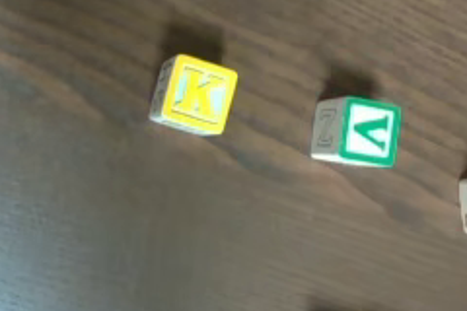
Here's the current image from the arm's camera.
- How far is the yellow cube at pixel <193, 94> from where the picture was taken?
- 0.288 m.
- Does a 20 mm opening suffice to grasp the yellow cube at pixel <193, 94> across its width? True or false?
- False.
